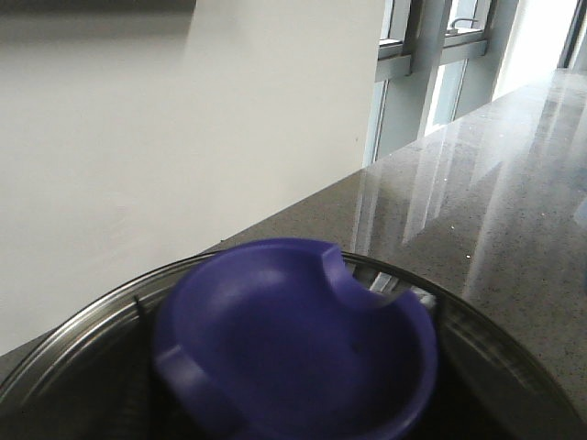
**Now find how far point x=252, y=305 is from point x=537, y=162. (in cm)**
95.3

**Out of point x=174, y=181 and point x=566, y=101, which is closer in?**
point x=174, y=181

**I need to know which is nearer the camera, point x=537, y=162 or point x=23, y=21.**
point x=23, y=21

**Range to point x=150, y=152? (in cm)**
45.8

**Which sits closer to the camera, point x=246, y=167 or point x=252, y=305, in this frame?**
point x=252, y=305

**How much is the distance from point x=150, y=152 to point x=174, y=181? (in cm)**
4.9

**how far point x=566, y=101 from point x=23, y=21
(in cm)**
151.9

